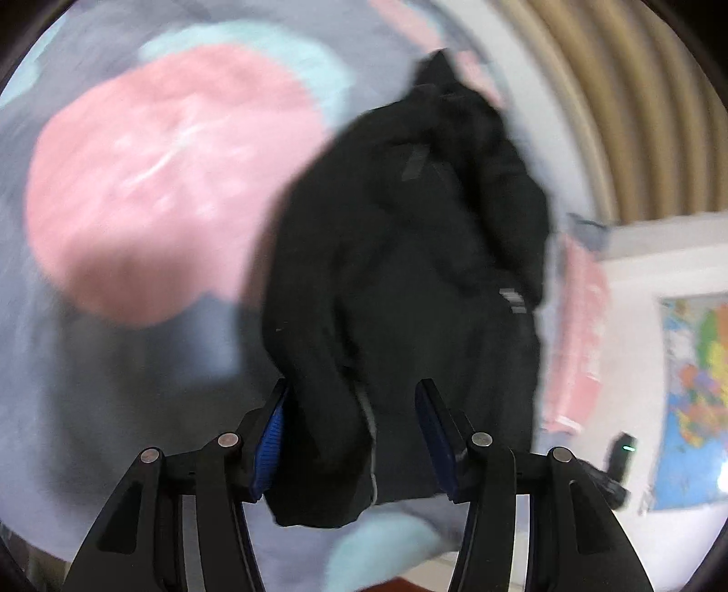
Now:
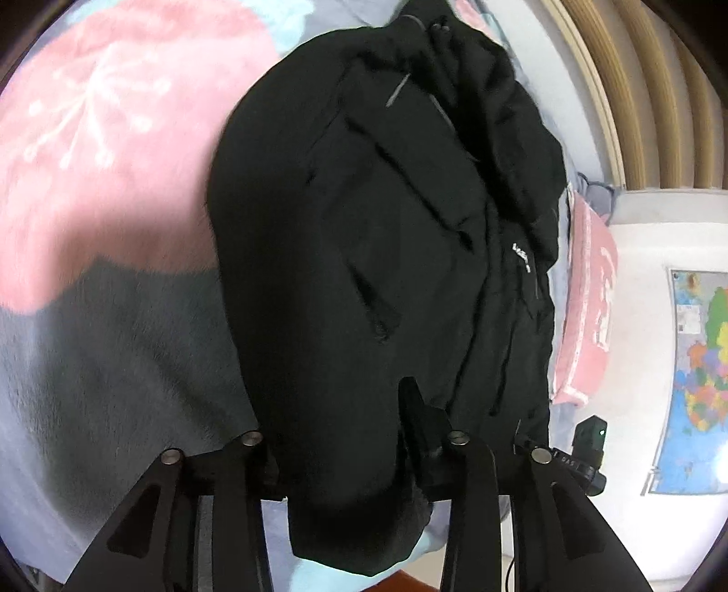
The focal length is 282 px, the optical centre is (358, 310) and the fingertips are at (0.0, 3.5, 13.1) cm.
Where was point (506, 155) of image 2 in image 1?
[503, 213]
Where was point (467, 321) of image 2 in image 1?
[468, 358]
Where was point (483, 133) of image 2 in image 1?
[484, 194]
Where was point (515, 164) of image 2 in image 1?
[510, 220]
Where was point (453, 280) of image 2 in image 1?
[458, 321]
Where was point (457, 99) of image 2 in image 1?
[464, 165]
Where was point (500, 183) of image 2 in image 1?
[497, 237]
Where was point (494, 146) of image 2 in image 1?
[493, 205]
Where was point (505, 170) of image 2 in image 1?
[501, 226]
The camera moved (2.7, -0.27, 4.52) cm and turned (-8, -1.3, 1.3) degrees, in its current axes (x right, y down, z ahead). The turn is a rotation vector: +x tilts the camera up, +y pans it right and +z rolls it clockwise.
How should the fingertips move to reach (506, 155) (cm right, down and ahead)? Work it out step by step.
Match in image 1: (503, 213)
Lens distortion: too large to triangulate
Estimated depth ≈ 22.4 cm
Right of the camera ≈ 14.9 cm
Down from the camera ≈ -15.7 cm
From the fingertips = (right, down, depth) − fingertips = (14.9, -15.7, 22.4) − (0.0, 3.5, 13.1) = (14.9, -19.2, 9.3) cm
Between the fingers? no
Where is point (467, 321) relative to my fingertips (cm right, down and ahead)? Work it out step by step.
Match in image 1: (468, 358)
Lens distortion: small
With the camera's turn undone = (468, 358) rotated by (8, 1.3, -1.3) degrees = (475, 316)
Parallax in x = 475 − 467 = 8 px, too small to triangulate
Estimated depth ≈ 23.0 cm
Right of the camera ≈ 9.4 cm
Down from the camera ≈ 0.9 cm
From the fingertips = (right, down, depth) − fingertips = (9.4, 0.9, 23.0) − (0.0, 3.5, 13.1) = (9.4, -2.6, 9.9) cm
Between the fingers? no
